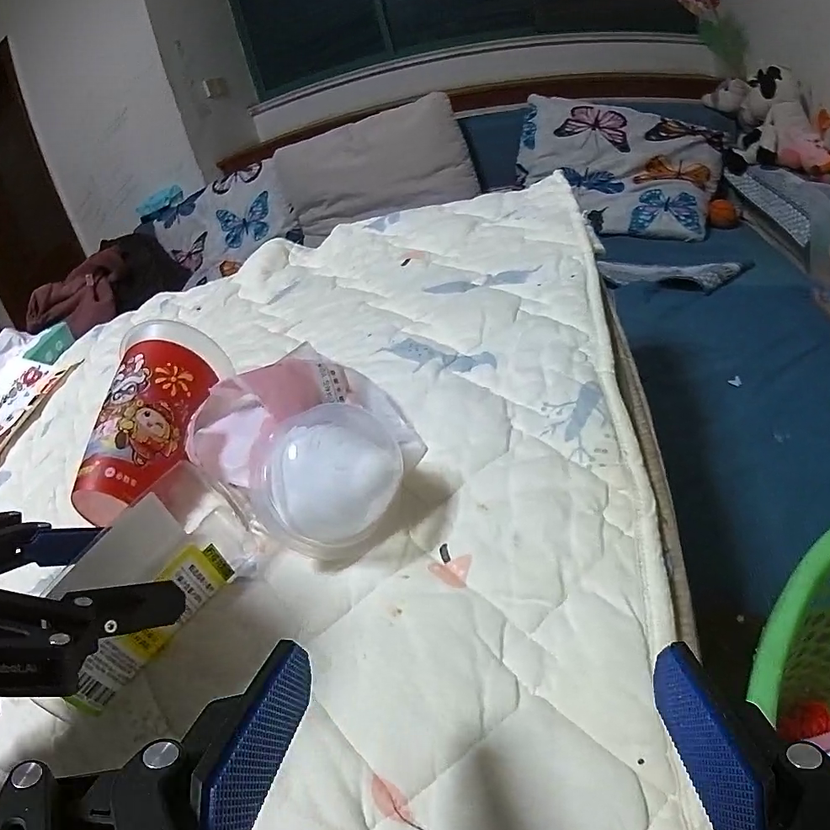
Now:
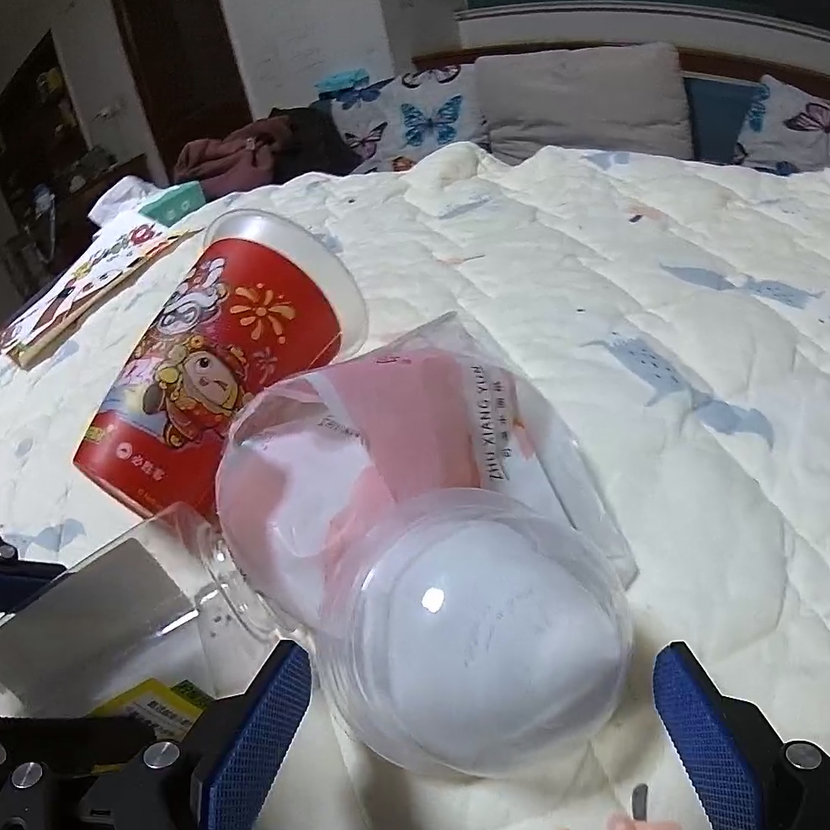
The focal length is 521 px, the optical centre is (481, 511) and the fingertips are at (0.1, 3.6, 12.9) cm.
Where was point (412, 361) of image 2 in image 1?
[281, 364]
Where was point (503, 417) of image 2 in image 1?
[339, 388]
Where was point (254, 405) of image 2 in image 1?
[197, 414]
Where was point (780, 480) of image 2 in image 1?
[502, 382]
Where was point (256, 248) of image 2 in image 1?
[159, 343]
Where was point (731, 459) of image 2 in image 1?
[469, 382]
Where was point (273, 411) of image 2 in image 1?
[213, 406]
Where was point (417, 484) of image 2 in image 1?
[289, 415]
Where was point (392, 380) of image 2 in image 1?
[272, 374]
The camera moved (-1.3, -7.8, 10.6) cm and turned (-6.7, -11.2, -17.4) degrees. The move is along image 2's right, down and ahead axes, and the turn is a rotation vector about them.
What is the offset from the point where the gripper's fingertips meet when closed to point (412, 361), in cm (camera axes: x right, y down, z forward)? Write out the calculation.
In image 1: (281, 364)
Lens distortion: too large to triangulate
Depth by eye ~ 13.7 cm
Right of the camera ~ -1.9 cm
Down from the camera ~ -4.1 cm
From the fingertips = (right, down, depth) - fingertips = (-1.9, -4.1, 13.7) - (0.1, 3.6, 12.9) = (-2.0, -7.7, 0.8) cm
Between the fingers? no
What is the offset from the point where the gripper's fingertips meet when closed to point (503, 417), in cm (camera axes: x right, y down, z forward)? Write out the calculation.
In image 1: (339, 388)
Lens distortion: too large to triangulate
Depth by eye ~ 14.7 cm
Right of the camera = (x - centre x) * depth / focal length = (503 - 481) * 14.7 / 521 = 0.6 cm
Down from the camera = (y - centre y) * depth / focal length = (417 - 511) * 14.7 / 521 = -2.7 cm
From the fingertips = (right, down, depth) - fingertips = (0.6, -2.7, 14.7) - (0.1, 3.6, 12.9) = (0.5, -6.3, 1.8) cm
Between the fingers? no
